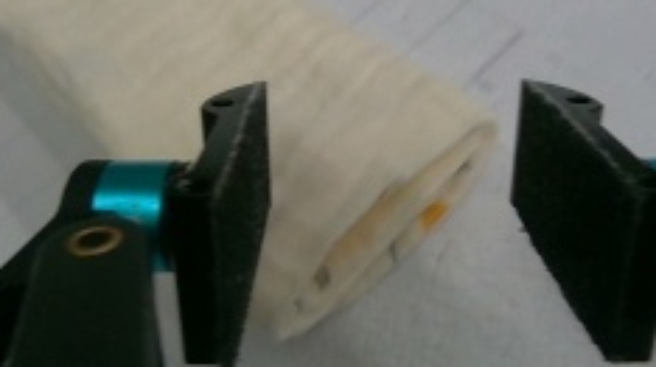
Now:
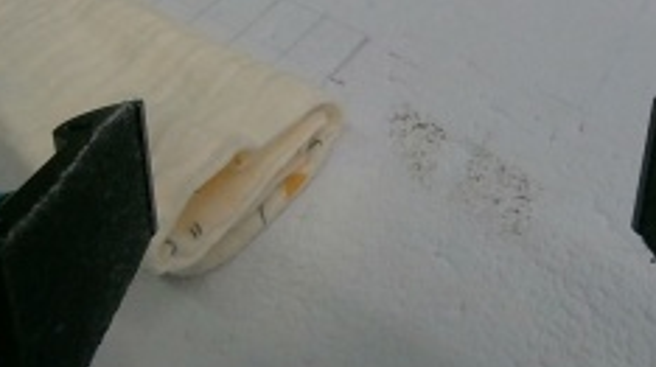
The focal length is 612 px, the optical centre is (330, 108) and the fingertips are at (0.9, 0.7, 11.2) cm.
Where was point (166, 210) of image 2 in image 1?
[299, 265]
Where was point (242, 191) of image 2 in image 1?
[378, 230]
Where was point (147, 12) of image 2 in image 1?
out of view
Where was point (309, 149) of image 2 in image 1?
[456, 175]
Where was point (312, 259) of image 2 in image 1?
[451, 315]
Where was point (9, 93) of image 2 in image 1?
[103, 76]
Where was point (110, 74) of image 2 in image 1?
[222, 60]
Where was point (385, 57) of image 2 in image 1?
[542, 58]
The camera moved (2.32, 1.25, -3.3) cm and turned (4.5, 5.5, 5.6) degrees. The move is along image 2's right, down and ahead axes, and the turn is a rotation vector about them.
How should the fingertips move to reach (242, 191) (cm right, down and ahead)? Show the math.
Same point in image 1: (378, 230)
Lens distortion: small
With the camera's turn undone = (378, 230) rotated by (-4.5, -5.5, -5.6) degrees = (334, 278)
Disparity in x = 334 − 242 = 92 px
Pixels from centre = 334 − 330 = 4 px
Depth = (focal length × move right − pixels from centre × move ahead) ÷ disparity = (612 × 2.32 − 4 × (-3.3)) ÷ 92 = (1419.84 − (-13.2)) ÷ 92 = 1433.04 ÷ 92 = 15.6 cm
Right of the camera = (x − centre x) × depth ÷ focal length = (242 − 330) × 15.6 ÷ 612 = -2.2 cm
Down from the camera = (y − centre y) × depth ÷ focal length = (191 − 108) × 15.6 ÷ 612 = 2.1 cm
From the fingertips = (right, down, depth) − fingertips = (-2.2, 2.1, 15.6) − (0.9, 0.7, 11.2) = (-3.1, 1.4, 4.4) cm
Would closing now pinch that exact spot? no
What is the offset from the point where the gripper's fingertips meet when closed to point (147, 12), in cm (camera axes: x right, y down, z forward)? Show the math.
Same point in image 1: out of view, so can't triangulate
Depth ≈ 19.1 cm
Right of the camera = (x − centre x) × depth ÷ focal length = (147 − 330) × 19.1 ÷ 612 = -5.7 cm
Down from the camera = (y − centre y) × depth ÷ focal length = (12 − 108) × 19.1 ÷ 612 = -3.0 cm
From the fingertips = (right, down, depth) − fingertips = (-5.7, -3.0, 19.1) − (0.9, 0.7, 11.2) = (-6.6, -3.7, 7.9) cm
Would closing now pinch that exact spot? no
